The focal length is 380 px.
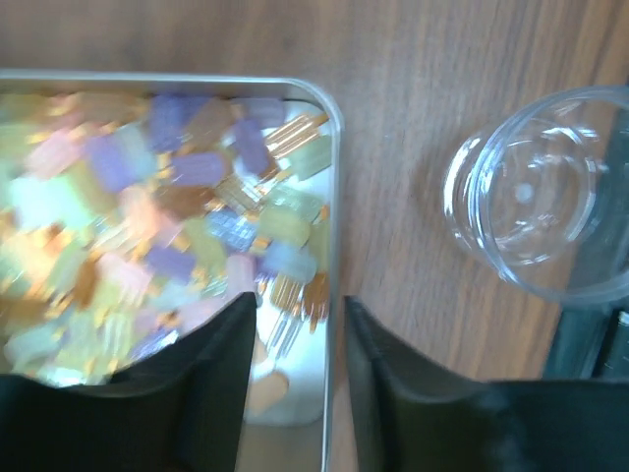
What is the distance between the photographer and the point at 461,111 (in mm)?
194

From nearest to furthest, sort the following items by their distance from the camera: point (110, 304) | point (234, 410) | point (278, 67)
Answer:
point (234, 410), point (278, 67), point (110, 304)

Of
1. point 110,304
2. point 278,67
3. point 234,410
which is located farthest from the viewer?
point 110,304

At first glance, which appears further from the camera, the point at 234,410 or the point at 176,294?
the point at 176,294

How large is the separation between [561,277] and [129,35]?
262 mm

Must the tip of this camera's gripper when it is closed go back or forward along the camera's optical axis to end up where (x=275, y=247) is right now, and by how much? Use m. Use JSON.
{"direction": "forward", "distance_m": 0.062}

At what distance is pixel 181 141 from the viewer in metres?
0.200

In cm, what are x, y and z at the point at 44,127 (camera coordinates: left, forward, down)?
(14.3, 19.6, -5.8)

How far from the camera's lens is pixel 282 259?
21.1 centimetres

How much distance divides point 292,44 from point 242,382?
0.161 m

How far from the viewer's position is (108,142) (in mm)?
197

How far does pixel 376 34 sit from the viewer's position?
0.621 ft

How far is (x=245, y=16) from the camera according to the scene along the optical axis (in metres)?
0.190

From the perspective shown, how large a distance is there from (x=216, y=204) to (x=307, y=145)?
58 millimetres

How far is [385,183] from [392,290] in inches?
2.32

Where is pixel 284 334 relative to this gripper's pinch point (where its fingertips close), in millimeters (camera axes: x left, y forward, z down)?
(13, 71, 30)

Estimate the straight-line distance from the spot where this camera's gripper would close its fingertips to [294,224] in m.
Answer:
0.068

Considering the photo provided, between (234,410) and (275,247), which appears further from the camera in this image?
(275,247)

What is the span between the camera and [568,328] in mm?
213

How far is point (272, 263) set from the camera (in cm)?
21.2

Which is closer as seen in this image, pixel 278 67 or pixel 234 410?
pixel 234 410

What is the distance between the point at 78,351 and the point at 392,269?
19.4 cm

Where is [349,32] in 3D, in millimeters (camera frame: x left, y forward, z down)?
(-14, 190, -103)

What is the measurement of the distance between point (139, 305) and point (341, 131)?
0.484ft

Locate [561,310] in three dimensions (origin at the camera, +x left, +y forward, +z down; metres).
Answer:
(-0.134, 0.211, 0.039)

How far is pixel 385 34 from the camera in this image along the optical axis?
0.620 ft

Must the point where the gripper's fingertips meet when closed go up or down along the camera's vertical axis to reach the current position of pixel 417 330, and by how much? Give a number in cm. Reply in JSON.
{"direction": "down", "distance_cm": 2.7}
